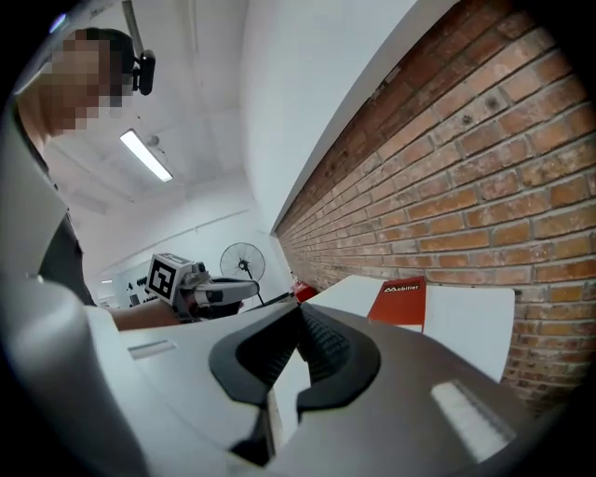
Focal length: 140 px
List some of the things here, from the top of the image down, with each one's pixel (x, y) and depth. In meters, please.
1. black pedestal fan: [240, 260]; 2.368 m
2. red object: [303, 292]; 1.606 m
3. red book: [399, 302]; 0.377 m

